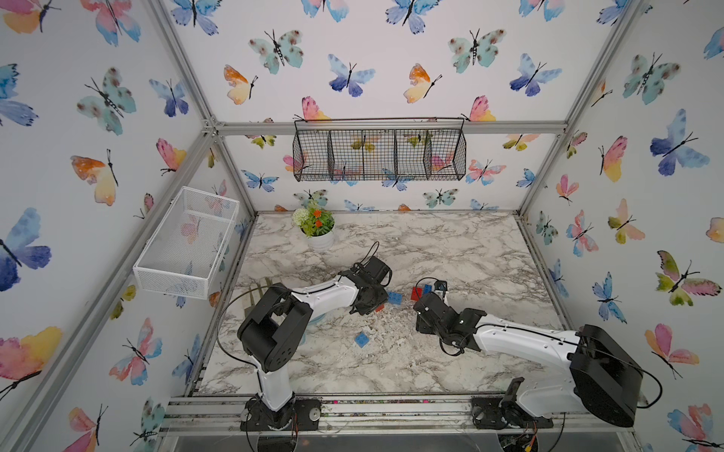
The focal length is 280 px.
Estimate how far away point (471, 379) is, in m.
0.814
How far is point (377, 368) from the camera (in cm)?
83.1
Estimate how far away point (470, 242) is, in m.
1.133
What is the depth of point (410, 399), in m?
0.786
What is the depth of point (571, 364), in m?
0.435
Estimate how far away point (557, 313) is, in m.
0.956
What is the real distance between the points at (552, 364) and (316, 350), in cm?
62.7
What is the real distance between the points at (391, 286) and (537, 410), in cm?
52.9
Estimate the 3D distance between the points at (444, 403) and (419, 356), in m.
0.136
